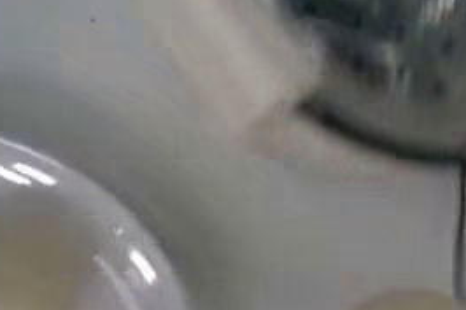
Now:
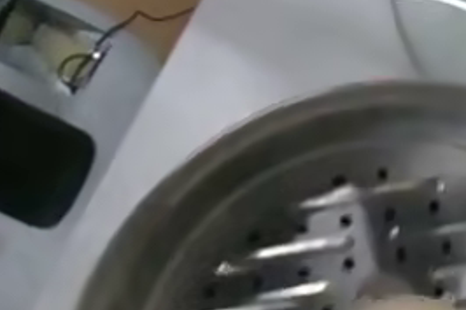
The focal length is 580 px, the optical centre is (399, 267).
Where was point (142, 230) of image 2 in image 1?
moved
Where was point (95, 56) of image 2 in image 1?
out of view
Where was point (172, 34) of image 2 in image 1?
out of view
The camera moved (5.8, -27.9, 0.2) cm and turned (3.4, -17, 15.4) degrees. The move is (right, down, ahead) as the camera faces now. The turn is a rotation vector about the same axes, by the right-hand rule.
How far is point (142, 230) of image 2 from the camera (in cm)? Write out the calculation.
In image 1: it moved, so can't triangulate
Depth ≈ 24.0 cm
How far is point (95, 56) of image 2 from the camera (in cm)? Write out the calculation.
In image 1: out of view, so can't triangulate
Depth ≈ 99.0 cm
